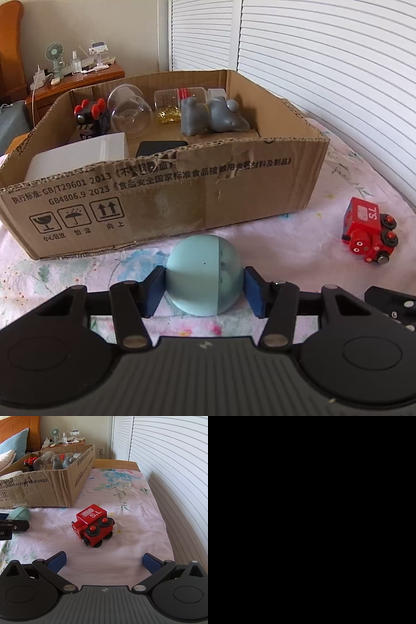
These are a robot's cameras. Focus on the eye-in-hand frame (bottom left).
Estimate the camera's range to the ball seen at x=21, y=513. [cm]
17.9cm
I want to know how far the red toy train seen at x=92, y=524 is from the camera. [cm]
15.3cm
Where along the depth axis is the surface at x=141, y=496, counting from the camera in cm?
23.9cm
